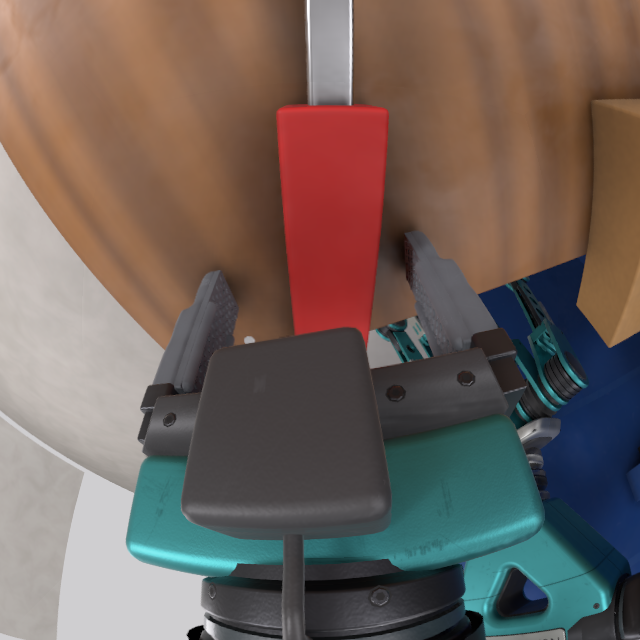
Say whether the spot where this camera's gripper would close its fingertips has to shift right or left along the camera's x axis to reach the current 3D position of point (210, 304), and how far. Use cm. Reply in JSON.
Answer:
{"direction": "left", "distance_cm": 4.7}

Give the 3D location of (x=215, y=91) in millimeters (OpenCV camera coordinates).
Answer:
(-44, -95, 96)

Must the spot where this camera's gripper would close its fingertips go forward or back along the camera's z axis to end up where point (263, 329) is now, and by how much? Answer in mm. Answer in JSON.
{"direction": "forward", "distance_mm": 33}

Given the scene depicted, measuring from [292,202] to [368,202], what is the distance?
2.7 centimetres

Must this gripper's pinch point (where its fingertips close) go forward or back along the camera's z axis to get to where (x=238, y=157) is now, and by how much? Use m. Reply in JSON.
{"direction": "back", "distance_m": 0.038}

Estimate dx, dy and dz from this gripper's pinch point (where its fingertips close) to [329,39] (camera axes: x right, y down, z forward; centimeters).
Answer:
(0.6, -6.5, -8.8)

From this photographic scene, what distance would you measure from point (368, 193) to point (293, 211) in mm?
27

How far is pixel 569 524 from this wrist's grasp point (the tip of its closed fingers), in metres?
0.49

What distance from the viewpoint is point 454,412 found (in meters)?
0.06

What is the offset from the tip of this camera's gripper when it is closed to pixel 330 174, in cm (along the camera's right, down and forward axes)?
(0.6, -2.3, -6.3)

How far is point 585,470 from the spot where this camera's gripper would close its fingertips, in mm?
979

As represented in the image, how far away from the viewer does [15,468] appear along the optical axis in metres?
2.27

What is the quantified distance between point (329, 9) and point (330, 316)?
12.3cm

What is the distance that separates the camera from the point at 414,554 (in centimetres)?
4.1

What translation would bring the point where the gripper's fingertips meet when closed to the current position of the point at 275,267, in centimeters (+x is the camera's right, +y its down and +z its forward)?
(-2.1, -0.3, 0.2)

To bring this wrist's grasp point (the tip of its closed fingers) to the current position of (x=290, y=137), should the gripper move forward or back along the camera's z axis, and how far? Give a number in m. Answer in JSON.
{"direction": "back", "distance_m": 0.073}

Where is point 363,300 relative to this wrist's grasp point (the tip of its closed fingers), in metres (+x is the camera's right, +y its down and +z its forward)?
(0.021, 0.017, -0.026)

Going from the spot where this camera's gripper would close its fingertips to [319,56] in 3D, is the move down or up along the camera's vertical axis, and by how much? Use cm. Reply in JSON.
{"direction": "up", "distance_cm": 6.1}

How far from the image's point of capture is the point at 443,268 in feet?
0.37

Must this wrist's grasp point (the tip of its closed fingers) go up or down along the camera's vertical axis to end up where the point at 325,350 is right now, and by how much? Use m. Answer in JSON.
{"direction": "down", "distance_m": 0.030}
